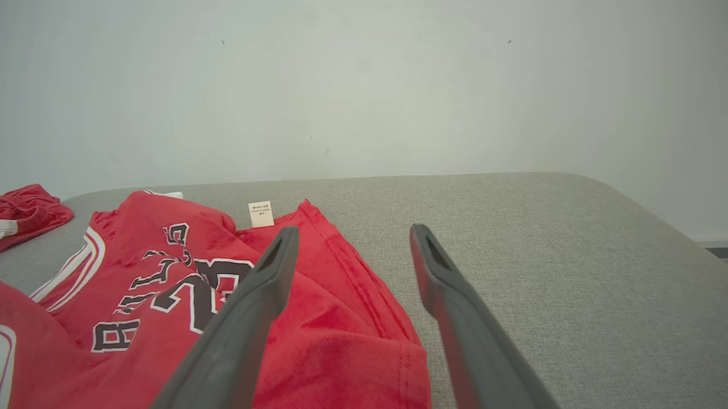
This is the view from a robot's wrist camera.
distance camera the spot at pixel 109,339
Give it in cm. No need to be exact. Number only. 23
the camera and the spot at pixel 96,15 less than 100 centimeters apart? yes
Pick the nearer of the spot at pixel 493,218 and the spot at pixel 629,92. spot at pixel 493,218
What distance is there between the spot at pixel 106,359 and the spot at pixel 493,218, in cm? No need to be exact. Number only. 40
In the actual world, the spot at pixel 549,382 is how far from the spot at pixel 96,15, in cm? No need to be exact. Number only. 97
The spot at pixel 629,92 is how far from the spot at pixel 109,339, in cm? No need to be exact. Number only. 88
